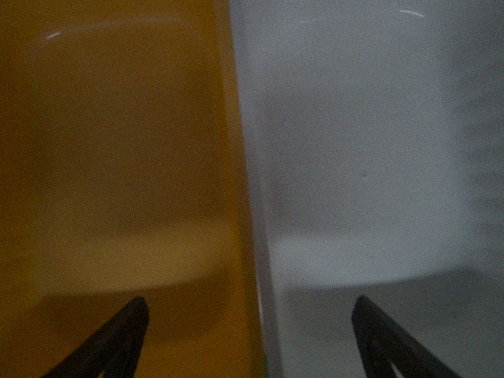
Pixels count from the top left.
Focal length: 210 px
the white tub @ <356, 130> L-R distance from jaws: Right by 76mm
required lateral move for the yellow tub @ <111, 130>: Left
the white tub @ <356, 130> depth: 147mm
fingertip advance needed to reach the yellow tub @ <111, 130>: 91mm
